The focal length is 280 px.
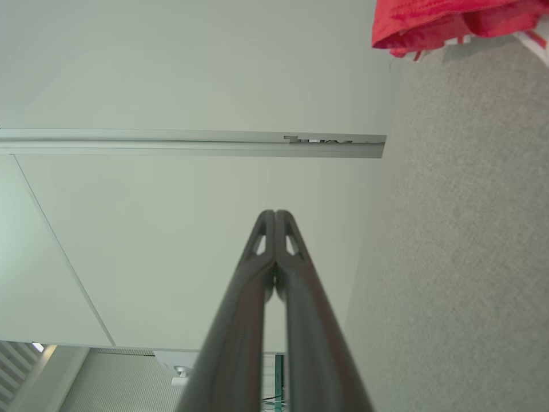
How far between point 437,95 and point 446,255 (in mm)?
141

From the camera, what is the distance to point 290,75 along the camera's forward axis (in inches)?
24.19

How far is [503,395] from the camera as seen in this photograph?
0.533 feet

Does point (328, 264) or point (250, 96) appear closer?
point (250, 96)

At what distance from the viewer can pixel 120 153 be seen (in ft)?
2.377

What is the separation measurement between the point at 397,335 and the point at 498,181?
0.218m

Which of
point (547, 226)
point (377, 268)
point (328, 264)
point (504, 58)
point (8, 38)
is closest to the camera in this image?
point (547, 226)

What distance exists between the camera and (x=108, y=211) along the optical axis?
0.817m

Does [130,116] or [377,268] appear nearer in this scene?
[377,268]

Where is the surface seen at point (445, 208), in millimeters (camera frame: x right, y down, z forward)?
(142, 2, 226)

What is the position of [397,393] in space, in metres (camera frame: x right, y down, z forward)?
(0.139, 0.213, 0.309)

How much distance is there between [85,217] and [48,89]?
0.356 meters

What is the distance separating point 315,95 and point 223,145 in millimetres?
256

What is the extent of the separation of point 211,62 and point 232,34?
7.4 centimetres

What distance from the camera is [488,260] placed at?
0.177 metres

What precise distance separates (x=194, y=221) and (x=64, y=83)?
1.515 ft

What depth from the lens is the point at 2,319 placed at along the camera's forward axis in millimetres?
1112

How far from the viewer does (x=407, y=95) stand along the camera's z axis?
12.69 inches

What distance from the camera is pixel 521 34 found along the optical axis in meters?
0.144

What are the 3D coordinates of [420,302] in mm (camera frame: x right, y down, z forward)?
(140, 92, 263)

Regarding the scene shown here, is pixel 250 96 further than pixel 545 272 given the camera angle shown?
Yes

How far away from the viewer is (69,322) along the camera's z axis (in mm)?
1096

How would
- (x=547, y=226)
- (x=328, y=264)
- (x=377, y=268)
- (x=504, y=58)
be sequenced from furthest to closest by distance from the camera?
(x=328, y=264) → (x=377, y=268) → (x=504, y=58) → (x=547, y=226)
